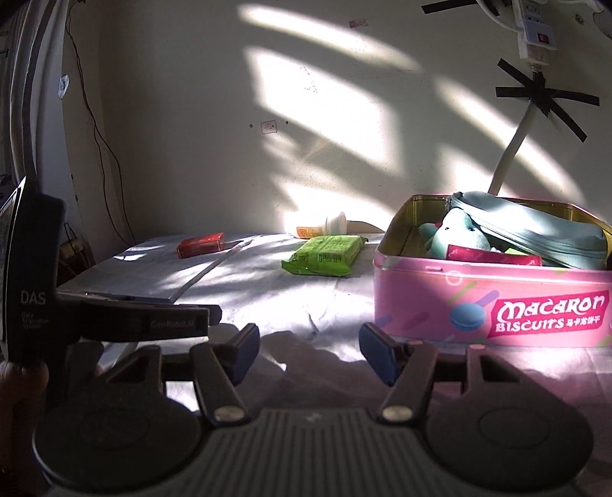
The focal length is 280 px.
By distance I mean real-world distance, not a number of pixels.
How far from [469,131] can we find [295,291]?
1.229ft

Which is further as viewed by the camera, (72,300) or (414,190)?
(414,190)

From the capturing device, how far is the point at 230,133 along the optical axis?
20.63 inches

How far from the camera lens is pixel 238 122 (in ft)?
1.67

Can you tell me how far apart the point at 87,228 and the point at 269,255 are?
0.62 m

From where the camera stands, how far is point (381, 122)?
1.397 ft

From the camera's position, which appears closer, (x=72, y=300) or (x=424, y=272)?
(x=72, y=300)

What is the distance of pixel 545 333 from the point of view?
0.546 feet

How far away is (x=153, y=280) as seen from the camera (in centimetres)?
42.0

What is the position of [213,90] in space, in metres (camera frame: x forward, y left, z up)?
(0.491, 0.208, 0.366)

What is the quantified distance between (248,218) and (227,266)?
19.4 centimetres

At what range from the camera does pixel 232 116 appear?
1.659 ft

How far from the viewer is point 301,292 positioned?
32.4 cm

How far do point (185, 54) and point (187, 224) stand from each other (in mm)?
426

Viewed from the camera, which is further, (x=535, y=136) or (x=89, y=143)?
(x=89, y=143)

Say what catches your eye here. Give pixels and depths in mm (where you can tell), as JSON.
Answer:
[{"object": "grey-blue zip pouch", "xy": [536, 226], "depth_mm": 258}, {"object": "biscuit tin", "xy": [493, 301], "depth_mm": 179}, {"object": "teal plush toy", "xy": [454, 233], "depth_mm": 285}, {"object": "red packet", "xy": [493, 258]}, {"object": "white power strip", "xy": [533, 32]}]

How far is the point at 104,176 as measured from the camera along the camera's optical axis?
2.182 ft

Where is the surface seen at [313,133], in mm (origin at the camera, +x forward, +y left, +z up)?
(473, -1, 236)
